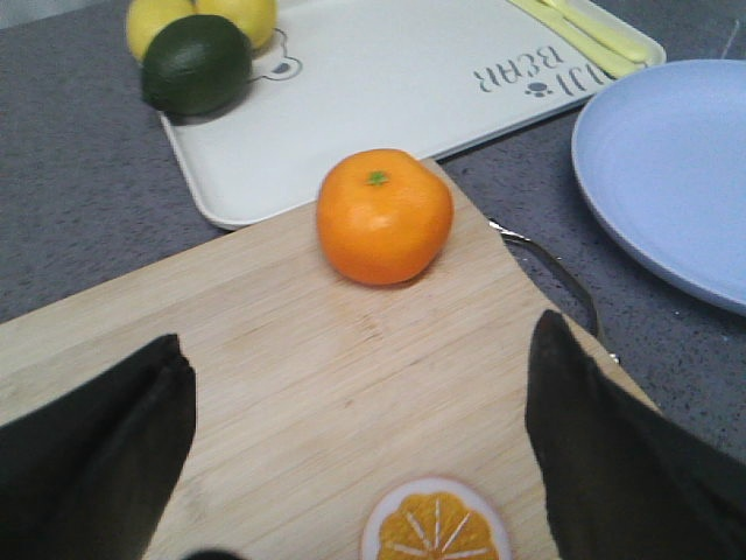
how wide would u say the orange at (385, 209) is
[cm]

7.2 centimeters

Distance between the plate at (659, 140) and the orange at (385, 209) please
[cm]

I'd say 22.7 centimeters.

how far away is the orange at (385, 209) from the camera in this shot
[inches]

Maybe 11.3 inches.

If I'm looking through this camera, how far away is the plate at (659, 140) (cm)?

Looks like 39.6 centimeters.

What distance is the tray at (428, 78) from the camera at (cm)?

Looks like 46.1 centimeters.

